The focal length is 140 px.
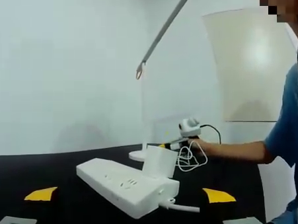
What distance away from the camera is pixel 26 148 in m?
0.385

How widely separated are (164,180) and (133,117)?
0.703 metres

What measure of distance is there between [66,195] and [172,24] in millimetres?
1198

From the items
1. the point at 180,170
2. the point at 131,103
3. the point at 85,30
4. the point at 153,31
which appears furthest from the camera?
the point at 153,31

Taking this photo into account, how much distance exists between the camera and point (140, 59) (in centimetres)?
100.8

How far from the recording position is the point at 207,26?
76.3 cm

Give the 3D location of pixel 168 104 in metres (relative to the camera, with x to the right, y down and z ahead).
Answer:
(0.138, -0.051, 0.972)

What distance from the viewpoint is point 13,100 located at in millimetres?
357

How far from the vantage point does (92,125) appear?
0.660 meters

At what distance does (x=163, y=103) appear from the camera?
3.295ft

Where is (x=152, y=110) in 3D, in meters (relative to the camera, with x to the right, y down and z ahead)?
(0.025, -0.010, 1.067)

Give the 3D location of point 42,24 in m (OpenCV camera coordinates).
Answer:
(-0.502, -0.464, 0.439)

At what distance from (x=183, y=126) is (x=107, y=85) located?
1.582 feet

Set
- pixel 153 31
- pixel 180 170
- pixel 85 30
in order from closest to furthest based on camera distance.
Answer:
1. pixel 180 170
2. pixel 85 30
3. pixel 153 31

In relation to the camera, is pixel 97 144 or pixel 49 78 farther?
pixel 97 144

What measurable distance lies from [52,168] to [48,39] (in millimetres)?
587

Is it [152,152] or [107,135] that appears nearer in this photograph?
[152,152]

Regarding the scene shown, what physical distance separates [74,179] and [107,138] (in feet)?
1.554

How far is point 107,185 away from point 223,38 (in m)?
0.941

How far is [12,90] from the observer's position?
0.354m

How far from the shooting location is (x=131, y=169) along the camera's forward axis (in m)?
0.251

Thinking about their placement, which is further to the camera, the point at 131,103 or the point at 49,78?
the point at 131,103

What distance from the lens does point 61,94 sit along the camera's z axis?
1.770 feet
